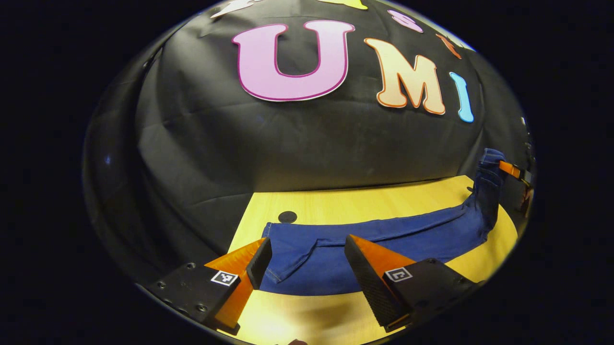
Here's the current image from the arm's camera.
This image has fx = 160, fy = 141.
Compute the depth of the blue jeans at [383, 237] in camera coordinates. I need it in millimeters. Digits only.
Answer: 295
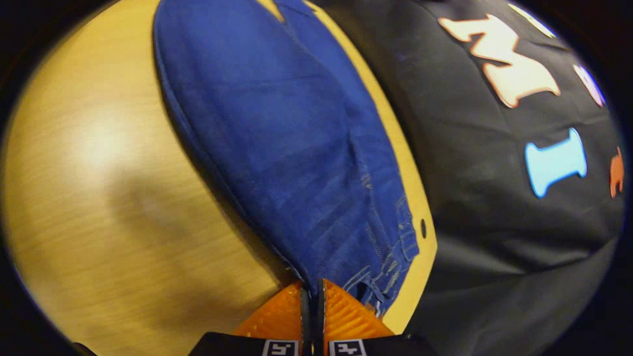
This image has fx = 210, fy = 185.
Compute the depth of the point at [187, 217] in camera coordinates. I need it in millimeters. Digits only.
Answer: 104
